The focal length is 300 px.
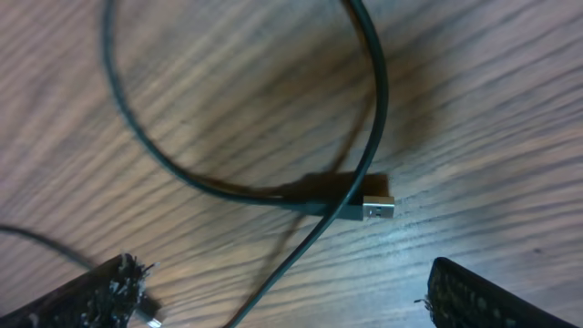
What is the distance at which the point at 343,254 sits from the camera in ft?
0.493

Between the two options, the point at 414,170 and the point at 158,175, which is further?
the point at 158,175

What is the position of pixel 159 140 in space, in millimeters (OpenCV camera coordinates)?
(-63, -11, 145)

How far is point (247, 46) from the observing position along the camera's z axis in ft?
0.397

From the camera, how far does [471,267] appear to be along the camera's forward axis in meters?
0.140

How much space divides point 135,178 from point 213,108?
0.061m

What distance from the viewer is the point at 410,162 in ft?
0.416

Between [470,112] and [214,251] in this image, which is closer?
[470,112]

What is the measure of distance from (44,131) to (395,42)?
17.8 cm

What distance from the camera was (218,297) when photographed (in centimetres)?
17.8

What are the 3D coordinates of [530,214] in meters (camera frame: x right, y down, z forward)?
(0.104, 0.022, 0.126)

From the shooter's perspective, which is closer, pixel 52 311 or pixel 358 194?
pixel 52 311

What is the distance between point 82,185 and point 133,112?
5.9cm

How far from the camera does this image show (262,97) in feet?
0.419

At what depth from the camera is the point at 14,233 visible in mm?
189

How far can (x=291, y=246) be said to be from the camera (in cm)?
15.4

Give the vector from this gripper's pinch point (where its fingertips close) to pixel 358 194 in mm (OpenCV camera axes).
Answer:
(32, -20, 40)

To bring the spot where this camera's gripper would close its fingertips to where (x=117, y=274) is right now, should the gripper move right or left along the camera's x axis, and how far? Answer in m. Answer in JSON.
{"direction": "left", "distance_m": 0.046}

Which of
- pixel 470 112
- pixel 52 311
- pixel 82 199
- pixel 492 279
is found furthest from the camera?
pixel 82 199

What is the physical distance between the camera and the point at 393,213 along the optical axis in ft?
0.426

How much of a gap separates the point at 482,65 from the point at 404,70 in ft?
0.090

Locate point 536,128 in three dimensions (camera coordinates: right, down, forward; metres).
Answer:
(0.096, -0.013, 0.113)

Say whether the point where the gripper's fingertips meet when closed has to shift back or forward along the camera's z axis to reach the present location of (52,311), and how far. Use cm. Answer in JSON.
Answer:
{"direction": "back", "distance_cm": 3.5}

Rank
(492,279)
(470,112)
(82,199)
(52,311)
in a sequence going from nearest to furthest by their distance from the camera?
(52,311) → (470,112) → (492,279) → (82,199)

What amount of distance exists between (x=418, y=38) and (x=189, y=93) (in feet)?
0.318

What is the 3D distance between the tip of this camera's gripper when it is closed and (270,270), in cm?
7.3

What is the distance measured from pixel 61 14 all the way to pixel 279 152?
115 millimetres
